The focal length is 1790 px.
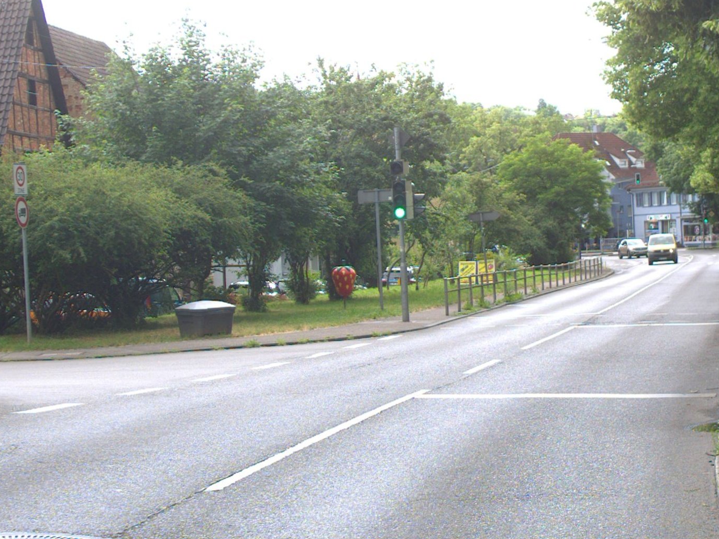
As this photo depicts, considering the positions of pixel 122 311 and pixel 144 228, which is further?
pixel 122 311

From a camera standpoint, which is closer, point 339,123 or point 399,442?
point 399,442

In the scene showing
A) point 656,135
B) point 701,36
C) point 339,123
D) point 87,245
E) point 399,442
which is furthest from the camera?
point 339,123

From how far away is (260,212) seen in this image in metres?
40.9

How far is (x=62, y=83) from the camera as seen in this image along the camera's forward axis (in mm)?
61855

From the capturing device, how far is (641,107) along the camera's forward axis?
141ft

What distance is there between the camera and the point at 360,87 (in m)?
55.6

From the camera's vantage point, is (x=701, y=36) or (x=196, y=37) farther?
(x=196, y=37)

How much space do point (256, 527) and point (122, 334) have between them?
2909 cm

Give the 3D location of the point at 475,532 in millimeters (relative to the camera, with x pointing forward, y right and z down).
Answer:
(10049, 647, 1464)

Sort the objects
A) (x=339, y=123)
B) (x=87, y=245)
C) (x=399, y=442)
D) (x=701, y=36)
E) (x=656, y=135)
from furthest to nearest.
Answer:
(x=339, y=123), (x=656, y=135), (x=87, y=245), (x=701, y=36), (x=399, y=442)

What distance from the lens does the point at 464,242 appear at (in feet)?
222

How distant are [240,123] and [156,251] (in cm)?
764

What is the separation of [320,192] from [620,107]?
7629mm

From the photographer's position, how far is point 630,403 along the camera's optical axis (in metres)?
19.1

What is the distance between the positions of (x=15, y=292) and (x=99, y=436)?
21286 millimetres

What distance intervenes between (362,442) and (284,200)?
93.0 ft

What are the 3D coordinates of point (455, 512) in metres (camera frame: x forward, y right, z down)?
(10.83, 0.58, 1.46)

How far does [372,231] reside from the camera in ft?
177

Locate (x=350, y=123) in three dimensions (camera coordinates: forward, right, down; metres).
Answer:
(54.09, -0.28, -4.38)

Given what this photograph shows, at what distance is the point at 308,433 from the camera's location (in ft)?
53.1

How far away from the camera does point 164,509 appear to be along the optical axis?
11.0 meters

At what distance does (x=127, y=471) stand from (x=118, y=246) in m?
22.3
